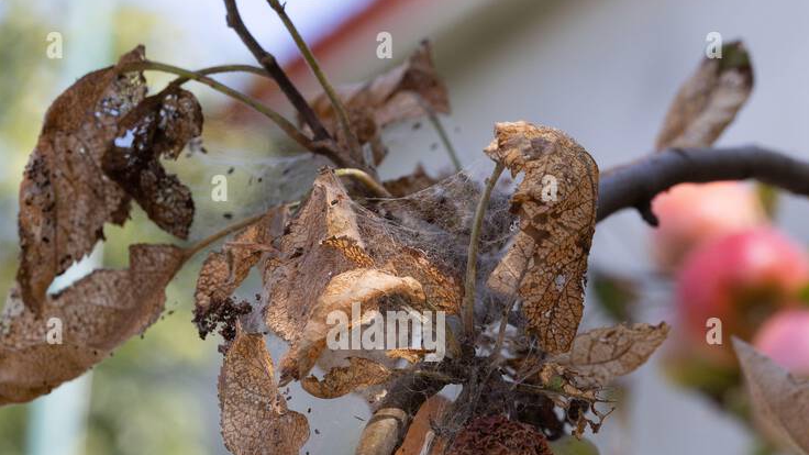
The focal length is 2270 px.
[request] Whats the length of the withered leaf near (71, 176)
[reply] 7.0 centimetres.
